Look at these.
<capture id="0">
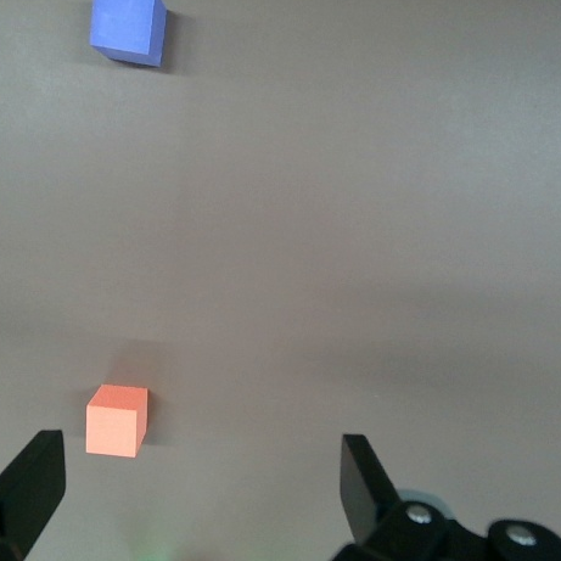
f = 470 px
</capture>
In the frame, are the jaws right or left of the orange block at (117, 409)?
right
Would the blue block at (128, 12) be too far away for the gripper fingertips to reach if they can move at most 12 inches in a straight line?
yes
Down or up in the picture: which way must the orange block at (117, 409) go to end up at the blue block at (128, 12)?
up
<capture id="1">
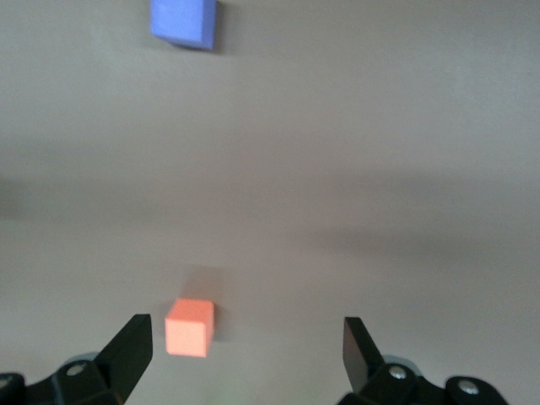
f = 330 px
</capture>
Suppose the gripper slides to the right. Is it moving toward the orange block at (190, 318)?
no
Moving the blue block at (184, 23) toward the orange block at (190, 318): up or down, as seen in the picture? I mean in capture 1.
down
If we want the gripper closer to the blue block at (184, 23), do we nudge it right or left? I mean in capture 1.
left
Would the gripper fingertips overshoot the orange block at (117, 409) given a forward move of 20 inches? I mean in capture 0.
yes
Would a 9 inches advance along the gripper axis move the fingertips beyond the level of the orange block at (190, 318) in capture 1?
no
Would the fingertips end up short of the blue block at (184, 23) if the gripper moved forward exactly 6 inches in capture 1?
yes
